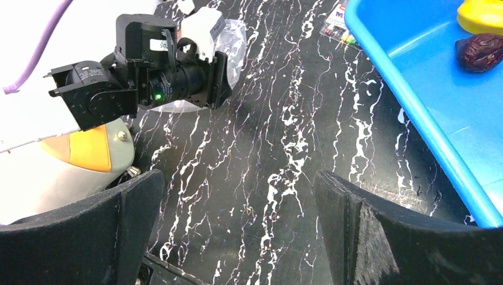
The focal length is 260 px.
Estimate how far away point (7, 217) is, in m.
0.477
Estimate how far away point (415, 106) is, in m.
0.263
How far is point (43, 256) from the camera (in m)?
0.062
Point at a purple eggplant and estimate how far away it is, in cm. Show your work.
Location: (479, 50)
Endpoints: (478, 34), (482, 72)
Size in pixels = √((482 - 478)² + (72 - 34)²) = 38 px
Physical size ≈ 4.8 cm
Depth = focal length × physical size / size in pixels = 260 × 4.8 / 38 = 32.8 cm
